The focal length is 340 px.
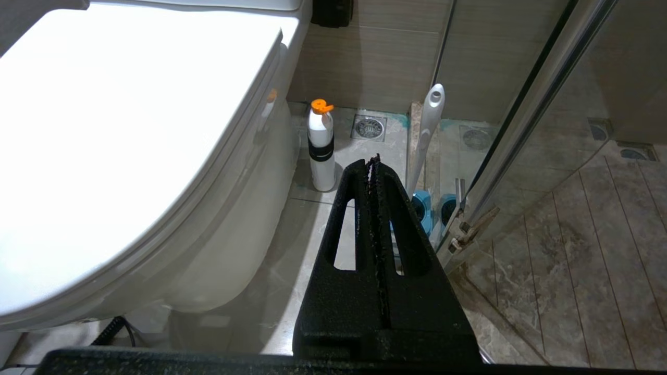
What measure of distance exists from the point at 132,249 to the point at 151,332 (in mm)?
437

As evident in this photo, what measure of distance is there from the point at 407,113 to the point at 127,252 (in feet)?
2.746

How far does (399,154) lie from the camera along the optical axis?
90.6 cm

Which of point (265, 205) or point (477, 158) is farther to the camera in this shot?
point (265, 205)

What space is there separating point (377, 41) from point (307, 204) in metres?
0.442

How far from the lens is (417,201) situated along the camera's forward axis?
24.34 inches

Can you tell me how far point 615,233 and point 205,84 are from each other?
86.4 centimetres

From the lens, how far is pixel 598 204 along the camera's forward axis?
30.16 inches

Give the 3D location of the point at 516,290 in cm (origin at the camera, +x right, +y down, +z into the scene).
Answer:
(35.8, 20.5, 65.8)

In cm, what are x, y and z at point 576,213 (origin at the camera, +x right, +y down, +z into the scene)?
(54.8, 6.1, 75.5)

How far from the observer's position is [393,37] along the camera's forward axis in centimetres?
82.1

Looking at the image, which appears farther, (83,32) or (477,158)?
(83,32)

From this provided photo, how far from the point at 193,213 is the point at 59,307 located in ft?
0.474

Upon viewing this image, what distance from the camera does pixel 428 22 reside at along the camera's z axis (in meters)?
0.773

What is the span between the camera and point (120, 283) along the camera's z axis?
333mm

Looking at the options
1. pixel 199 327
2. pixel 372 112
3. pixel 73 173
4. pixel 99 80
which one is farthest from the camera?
pixel 372 112

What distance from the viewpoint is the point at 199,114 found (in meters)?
0.404

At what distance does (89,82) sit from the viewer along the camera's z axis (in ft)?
1.459

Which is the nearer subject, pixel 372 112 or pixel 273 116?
pixel 273 116

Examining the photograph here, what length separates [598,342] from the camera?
0.606 metres

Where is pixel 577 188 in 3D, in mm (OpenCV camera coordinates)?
(582, 3, 798)

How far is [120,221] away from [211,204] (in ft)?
0.326

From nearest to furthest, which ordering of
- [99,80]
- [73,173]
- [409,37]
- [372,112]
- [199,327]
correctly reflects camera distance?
[73,173] → [99,80] → [199,327] → [409,37] → [372,112]
